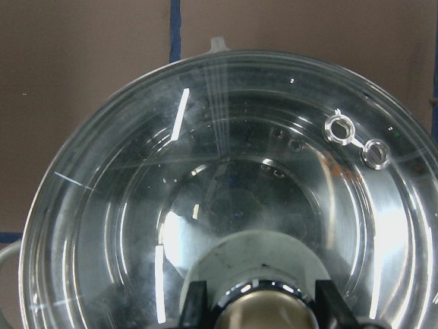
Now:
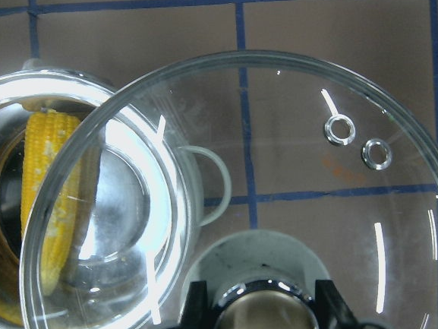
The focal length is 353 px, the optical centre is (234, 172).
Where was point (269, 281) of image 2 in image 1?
moved
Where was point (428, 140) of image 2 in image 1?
moved
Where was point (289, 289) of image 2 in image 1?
moved
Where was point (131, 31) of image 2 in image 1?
[303, 13]
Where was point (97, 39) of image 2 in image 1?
[257, 20]
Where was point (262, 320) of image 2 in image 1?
moved
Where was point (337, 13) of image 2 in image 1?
out of view
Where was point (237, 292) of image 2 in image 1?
moved
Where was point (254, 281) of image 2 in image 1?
moved
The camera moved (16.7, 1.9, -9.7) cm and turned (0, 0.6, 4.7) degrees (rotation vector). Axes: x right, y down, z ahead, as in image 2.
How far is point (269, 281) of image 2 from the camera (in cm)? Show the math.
Same point in image 1: it moved, so can't triangulate
Depth by eye ≈ 13.6 cm
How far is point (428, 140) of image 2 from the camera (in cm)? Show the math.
Same point in image 1: it moved, so can't triangulate
Depth by eye ≈ 18.5 cm
